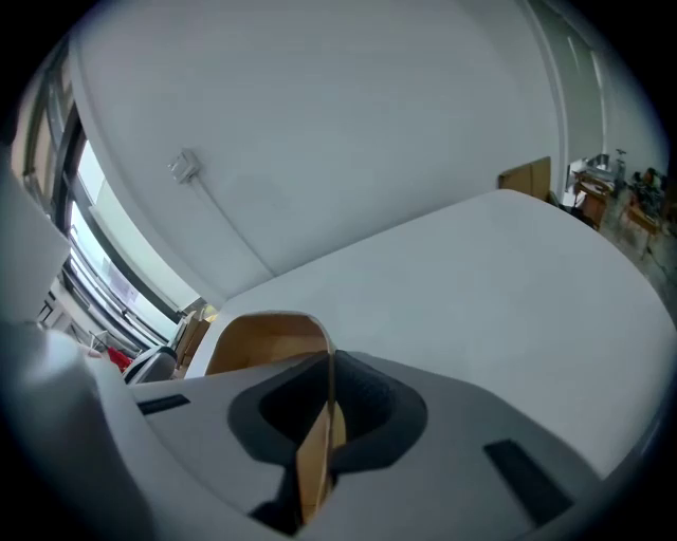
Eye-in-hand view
distance camera the spot at pixel column 309, row 272
Report lengths in millimetres. Answer in JSON.
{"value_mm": 513}

Is it the spot at pixel column 260, row 147 or the spot at pixel column 213, row 287 that's closer to the camera? Answer in JSON.
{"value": "spot at pixel column 260, row 147"}

Work out whether the spot at pixel column 203, row 306 or the spot at pixel column 305, row 173 is the more distant one. Answer in JSON.
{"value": "spot at pixel column 203, row 306"}

Taking 300 mm as the threshold, is the spot at pixel column 189, row 325 beyond it from the camera? Answer in JSON.
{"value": true}

